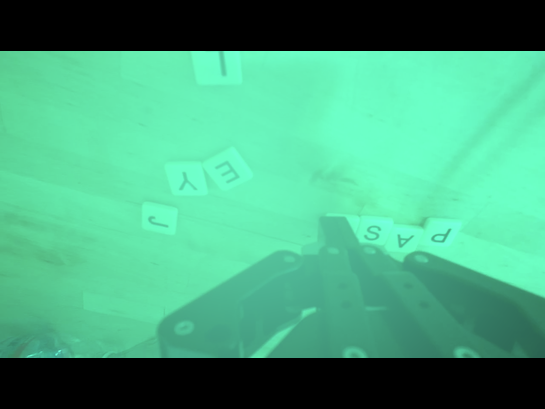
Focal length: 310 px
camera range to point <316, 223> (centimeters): 18.0
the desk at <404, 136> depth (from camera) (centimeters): 14.6
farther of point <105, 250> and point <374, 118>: point <105, 250>
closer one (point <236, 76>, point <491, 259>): point <236, 76>
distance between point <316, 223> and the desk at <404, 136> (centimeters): 6.6
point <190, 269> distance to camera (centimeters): 20.8
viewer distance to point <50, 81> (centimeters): 13.5
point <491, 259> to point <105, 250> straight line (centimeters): 24.3
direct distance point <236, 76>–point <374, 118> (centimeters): 6.4
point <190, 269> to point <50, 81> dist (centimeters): 12.7
